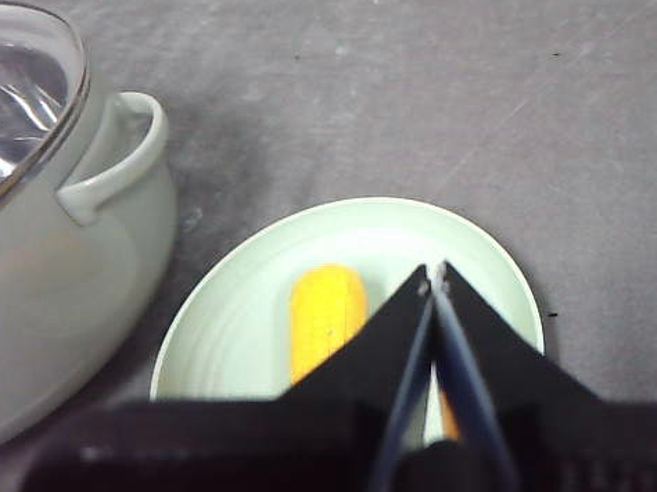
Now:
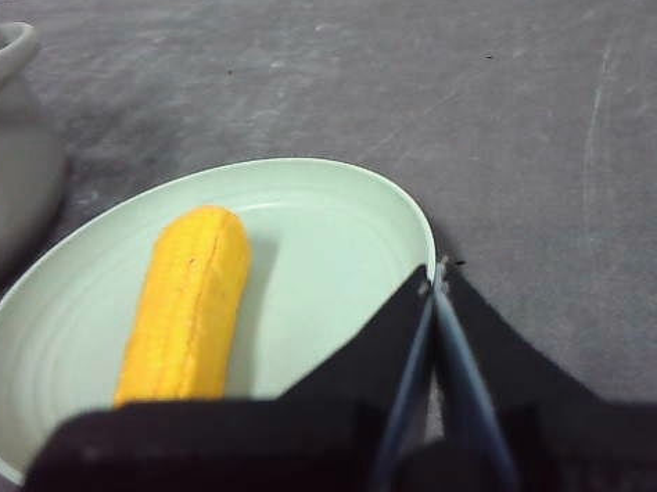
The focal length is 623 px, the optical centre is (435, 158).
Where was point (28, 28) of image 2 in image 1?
[157, 107]
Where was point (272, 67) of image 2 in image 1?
[338, 53]
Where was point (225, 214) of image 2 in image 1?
[347, 275]
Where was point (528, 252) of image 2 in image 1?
[615, 307]
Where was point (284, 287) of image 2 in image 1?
hidden
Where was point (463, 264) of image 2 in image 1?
[555, 316]
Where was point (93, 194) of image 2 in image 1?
[198, 213]
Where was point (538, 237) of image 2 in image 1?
[622, 290]
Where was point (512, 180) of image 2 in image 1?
[592, 219]
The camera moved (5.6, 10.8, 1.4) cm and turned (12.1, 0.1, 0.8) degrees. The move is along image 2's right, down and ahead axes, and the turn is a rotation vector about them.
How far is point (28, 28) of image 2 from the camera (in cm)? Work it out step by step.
Match in image 1: (157, 107)
Lens distortion: small
With the camera's turn undone = (157, 107) rotated by (-12.1, -0.1, -0.8) degrees = (154, 243)
Parallax in y = 243 - 28 = 215 px
Pixels from centre = 243 - 158 = 85 px
Depth = (focal length * move down - pixels from centre * move ahead) / parallax = (623 * 10.8 - 85 * 1.4) / 215 = (6728.4 - 119) / 215 = 6609.4 / 215 = 30.7 cm
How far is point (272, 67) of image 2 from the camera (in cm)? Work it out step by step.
Match in image 1: (338, 53)
Lens distortion: small
With the camera's turn undone = (338, 53) rotated by (-12.1, -0.1, -0.8) degrees = (338, 187)
Parallax in y = 187 - 67 = 120 px
Pixels from centre = 187 - 158 = 29 px
Depth = (focal length * move down - pixels from centre * move ahead) / parallax = (623 * 10.8 - 29 * 1.4) / 120 = (6728.4 - 40.6) / 120 = 6687.8 / 120 = 55.7 cm
